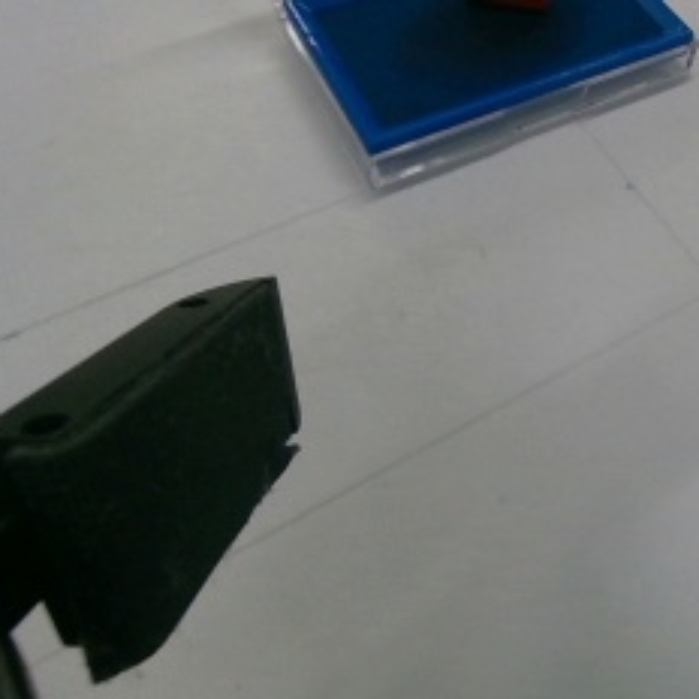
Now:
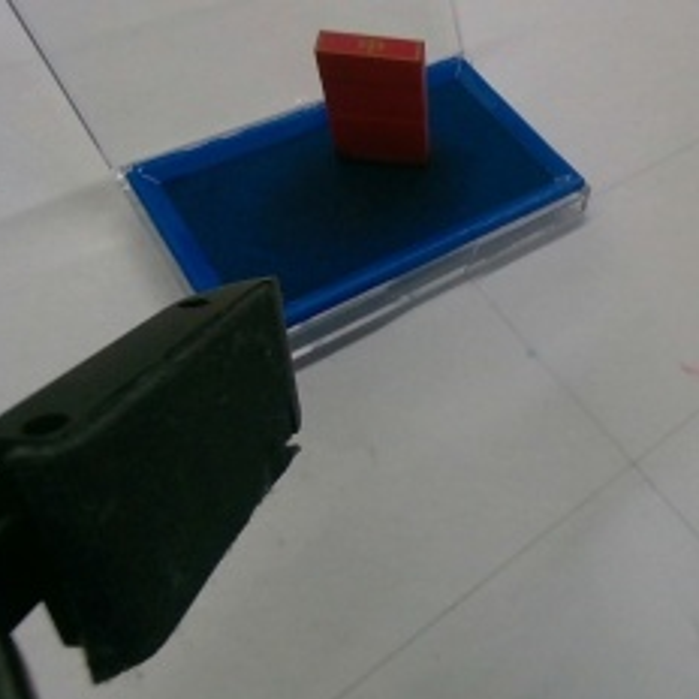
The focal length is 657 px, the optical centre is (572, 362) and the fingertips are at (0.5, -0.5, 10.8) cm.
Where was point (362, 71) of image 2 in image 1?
out of view
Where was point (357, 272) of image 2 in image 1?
[475, 99]
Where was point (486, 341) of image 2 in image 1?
[589, 173]
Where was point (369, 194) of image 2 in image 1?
[491, 33]
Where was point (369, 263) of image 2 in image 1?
[487, 93]
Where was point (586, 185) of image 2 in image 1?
[694, 39]
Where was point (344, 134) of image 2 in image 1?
out of view
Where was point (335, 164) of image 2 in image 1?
[465, 3]
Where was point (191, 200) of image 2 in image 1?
[338, 27]
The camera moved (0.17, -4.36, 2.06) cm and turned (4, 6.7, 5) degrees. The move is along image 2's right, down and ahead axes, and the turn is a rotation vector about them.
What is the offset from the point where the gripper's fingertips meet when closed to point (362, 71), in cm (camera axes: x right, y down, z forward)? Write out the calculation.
Match in image 1: out of view, so can't triangulate
Depth ≈ 20.3 cm
Right of the camera ≈ -6.6 cm
Down from the camera ≈ -9.1 cm
From the fingertips = (right, down, depth) − fingertips = (-6.6, -9.1, 20.3) − (0.5, -0.5, 10.8) = (-7.1, -8.6, 9.5) cm
Between the fingers? no
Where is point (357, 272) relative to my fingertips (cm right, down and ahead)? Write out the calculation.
Match in image 1: (475, 99)
Lens distortion: small
With the camera's turn undone = (475, 99) rotated by (-4, -6.7, -5) degrees = (377, 157)
Parallax in y = 157 − 272 = -115 px
Pixels from centre = 157 − 362 = -205 px
Depth = (focal length × move down − pixels from centre × move ahead) / parallax = (657 × (-4.36) − (-205) × 2.06) / (-115) = (-2864.52 − (-422.3)) / (-115) = -2442.22 / (-115) = 21.2 cm
Right of the camera = (x − centre x) × depth / focal length = (357 − 572) × 21.2 / 657 = -6.9 cm
Down from the camera = (y − centre y) × depth / focal length = (272 − 362) × 21.2 / 657 = -2.9 cm
From the fingertips = (right, down, depth) − fingertips = (-6.9, -2.9, 21.2) − (0.5, -0.5, 10.8) = (-7.4, -2.4, 10.4) cm
Between the fingers? no
